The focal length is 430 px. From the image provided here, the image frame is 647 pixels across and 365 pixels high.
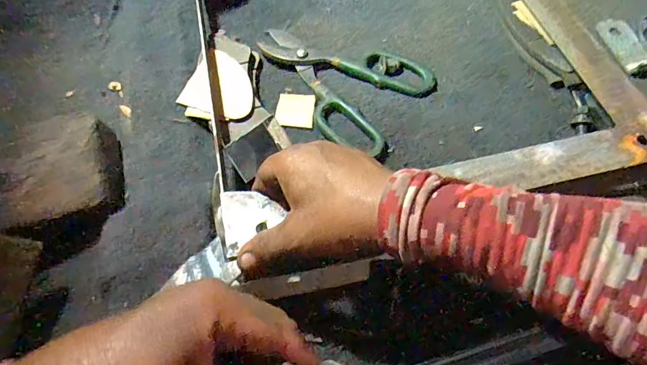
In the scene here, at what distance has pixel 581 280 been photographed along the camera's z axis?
0.201 m

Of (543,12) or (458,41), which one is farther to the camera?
(458,41)

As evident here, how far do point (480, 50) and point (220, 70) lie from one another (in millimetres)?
285

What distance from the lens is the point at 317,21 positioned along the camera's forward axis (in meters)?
0.525

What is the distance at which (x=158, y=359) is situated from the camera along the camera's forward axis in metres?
0.176

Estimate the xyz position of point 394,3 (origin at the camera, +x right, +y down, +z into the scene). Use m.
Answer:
(0.089, -0.223, 0.532)

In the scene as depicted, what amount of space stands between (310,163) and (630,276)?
17.6 centimetres

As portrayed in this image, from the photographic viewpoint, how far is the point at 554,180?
33.3 centimetres

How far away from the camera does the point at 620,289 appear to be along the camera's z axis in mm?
192

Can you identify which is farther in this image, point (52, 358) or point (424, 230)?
point (424, 230)

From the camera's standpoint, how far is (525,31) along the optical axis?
0.473 metres

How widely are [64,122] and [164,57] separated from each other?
0.406 feet

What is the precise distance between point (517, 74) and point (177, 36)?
0.376 m

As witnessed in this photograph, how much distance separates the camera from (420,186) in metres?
0.236

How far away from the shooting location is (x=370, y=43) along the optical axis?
49.2 centimetres

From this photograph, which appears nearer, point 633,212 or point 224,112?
point 633,212

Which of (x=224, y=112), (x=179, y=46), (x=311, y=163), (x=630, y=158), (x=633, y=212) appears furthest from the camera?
(x=179, y=46)

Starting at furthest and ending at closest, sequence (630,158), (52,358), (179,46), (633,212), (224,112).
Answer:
(179,46) → (224,112) → (630,158) → (633,212) → (52,358)

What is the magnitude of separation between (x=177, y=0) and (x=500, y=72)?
0.372m

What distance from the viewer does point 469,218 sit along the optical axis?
0.220 m

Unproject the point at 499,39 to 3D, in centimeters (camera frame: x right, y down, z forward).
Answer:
(19.7, -16.0, 47.9)

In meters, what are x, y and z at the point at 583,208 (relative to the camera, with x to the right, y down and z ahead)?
(0.128, 0.013, 0.212)

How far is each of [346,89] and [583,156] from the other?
233 millimetres
